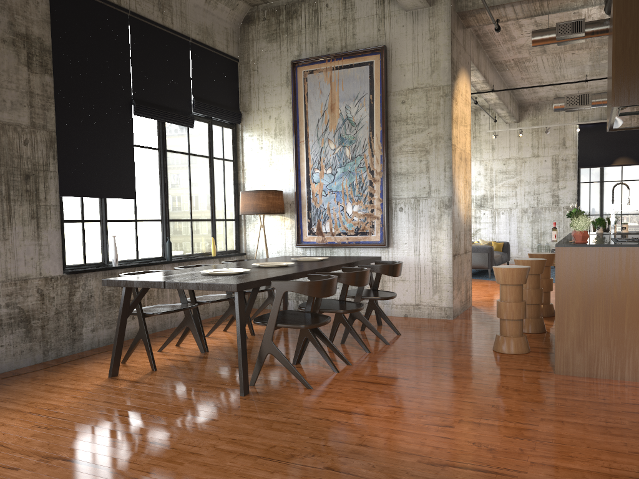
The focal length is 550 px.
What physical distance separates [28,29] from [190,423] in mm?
4759

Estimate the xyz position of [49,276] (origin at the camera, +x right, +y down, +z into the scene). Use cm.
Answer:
(-310, 22, 634)

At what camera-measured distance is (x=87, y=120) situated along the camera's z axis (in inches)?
269

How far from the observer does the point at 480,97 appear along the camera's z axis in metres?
17.1

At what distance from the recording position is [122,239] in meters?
7.47

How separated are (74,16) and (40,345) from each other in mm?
3913

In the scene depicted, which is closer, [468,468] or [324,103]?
[468,468]

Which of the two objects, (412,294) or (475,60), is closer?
(412,294)

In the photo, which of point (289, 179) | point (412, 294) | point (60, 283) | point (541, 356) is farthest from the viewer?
point (289, 179)

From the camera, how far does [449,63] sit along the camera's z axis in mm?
8168

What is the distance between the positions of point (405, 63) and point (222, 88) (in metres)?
3.07

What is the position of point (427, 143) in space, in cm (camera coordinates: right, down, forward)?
(163, -172, 839)

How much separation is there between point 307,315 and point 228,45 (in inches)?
233

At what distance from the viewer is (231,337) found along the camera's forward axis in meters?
7.46

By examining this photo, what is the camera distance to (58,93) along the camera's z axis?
646 cm

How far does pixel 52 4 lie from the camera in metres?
6.37

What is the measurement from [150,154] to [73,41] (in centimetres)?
179

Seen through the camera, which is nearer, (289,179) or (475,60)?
(289,179)

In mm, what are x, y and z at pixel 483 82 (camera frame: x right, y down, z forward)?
(3765, -4032, 12714)

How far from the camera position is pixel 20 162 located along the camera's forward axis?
6012mm

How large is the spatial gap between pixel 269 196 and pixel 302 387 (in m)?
4.45

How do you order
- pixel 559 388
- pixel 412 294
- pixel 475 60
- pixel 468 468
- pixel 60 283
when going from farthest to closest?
pixel 475 60 → pixel 412 294 → pixel 60 283 → pixel 559 388 → pixel 468 468

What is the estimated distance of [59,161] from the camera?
6.47 meters
